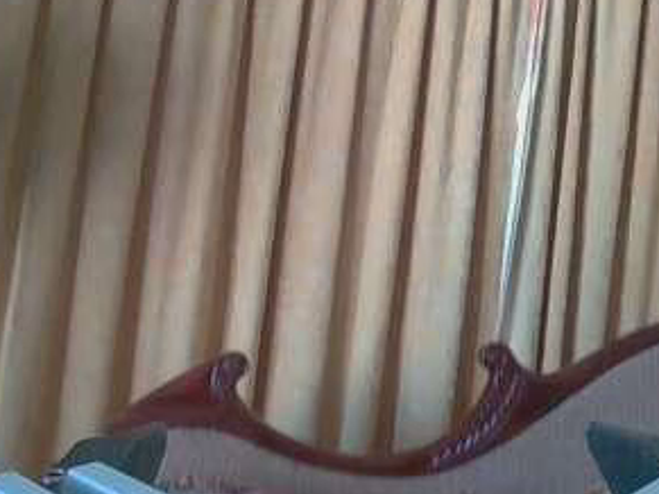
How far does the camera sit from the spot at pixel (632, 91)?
2548 mm
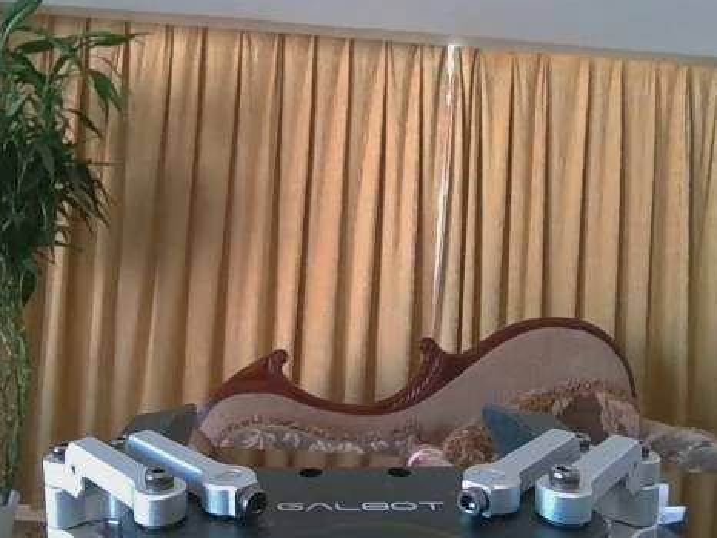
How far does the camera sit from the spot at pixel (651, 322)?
3064 mm
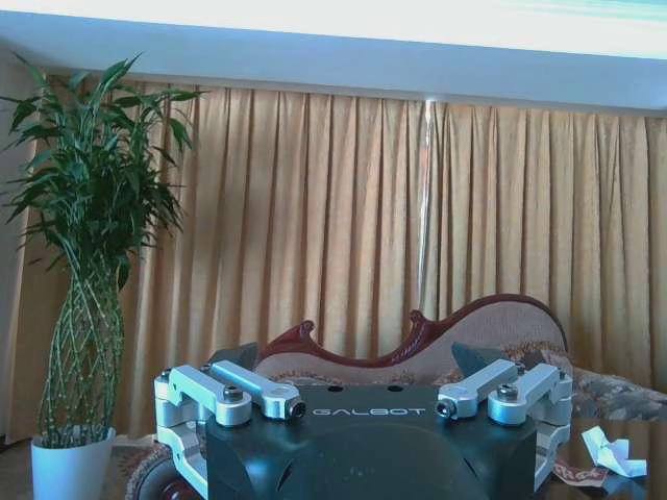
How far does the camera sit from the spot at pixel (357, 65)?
2220 mm
